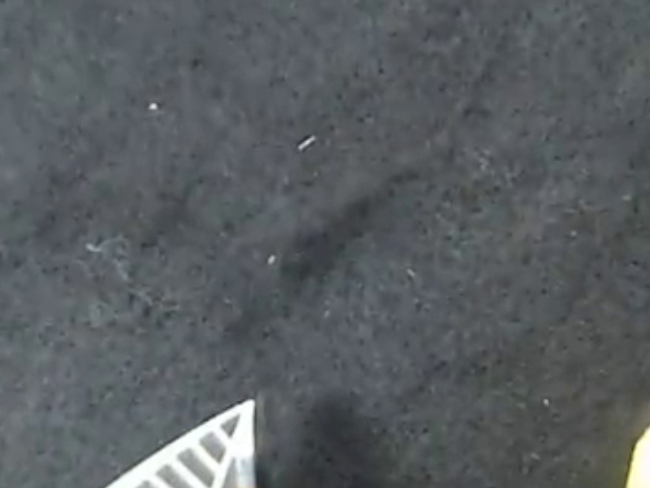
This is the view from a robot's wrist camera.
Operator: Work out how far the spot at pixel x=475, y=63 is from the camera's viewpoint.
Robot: About 13.1 centimetres.
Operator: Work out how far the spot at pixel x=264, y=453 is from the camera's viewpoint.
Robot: About 12.7 centimetres.
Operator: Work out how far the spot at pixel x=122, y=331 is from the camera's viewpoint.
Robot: About 13.0 centimetres.
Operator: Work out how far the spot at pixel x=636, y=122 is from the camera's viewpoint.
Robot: About 12.9 centimetres.
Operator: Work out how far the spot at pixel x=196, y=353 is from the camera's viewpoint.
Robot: About 12.9 centimetres.
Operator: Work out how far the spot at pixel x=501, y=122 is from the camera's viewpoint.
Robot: About 13.0 centimetres.
